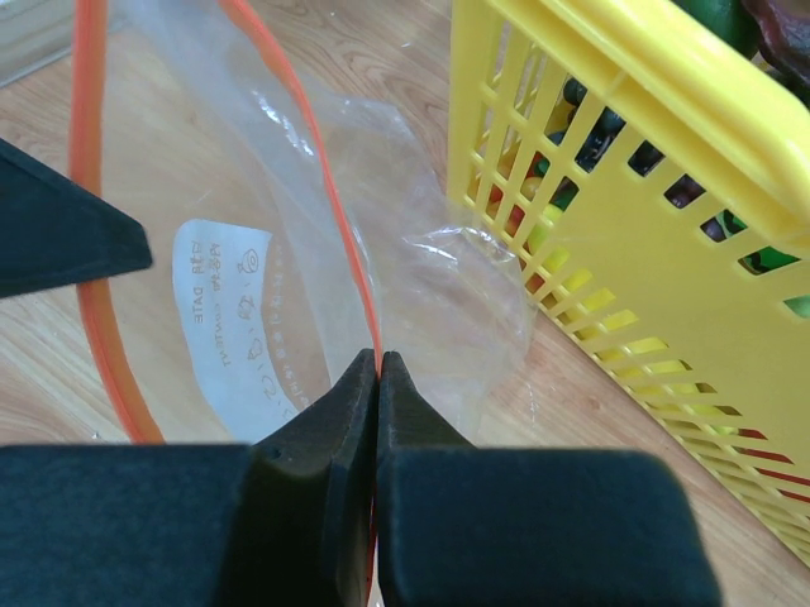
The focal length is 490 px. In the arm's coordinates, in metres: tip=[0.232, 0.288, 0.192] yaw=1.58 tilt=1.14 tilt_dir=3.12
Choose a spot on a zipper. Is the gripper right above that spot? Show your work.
Zipper: at (338, 210)
Where the gripper would land: (373, 404)
Gap right in the picture ≈ -0.026 m
Gap up in the picture ≈ 0.131 m
Picture right, in the arm's axes = (cos(yaw), sin(yaw)) = (cos(1.58), sin(1.58)) = (-0.009, 1.000)
Picture up, in the arm's axes = (-sin(yaw), cos(yaw)) = (-1.000, -0.009)
Move = gap right × picture right + gap up × picture up = -0.026 × (-0.009, 1.000) + 0.131 × (-1.000, -0.009) = (-0.131, -0.027) m
Goal = tip + move = (0.232, 0.288) + (-0.131, -0.027) = (0.101, 0.261) m
Distance to move = √((-0.131)² + (-0.027)²) = 0.134 m
Lined up (within 0.02 m)? 0.134 ≥ 0.02, so no
